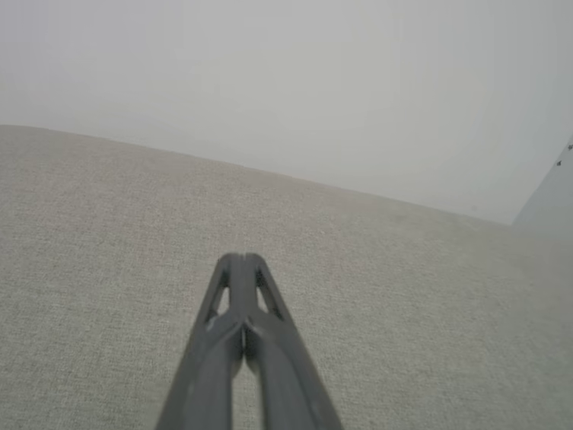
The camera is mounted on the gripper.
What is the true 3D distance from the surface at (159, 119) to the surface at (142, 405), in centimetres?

Approx. 54.0 cm.

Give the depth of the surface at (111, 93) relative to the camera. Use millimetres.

Approx. 605 mm.

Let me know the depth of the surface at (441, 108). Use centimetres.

Approx. 71.2 cm.

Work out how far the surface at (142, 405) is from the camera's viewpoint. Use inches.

Approx. 7.9 in.

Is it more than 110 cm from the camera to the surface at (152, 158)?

Nope.

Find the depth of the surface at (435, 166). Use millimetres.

Approx. 775 mm.

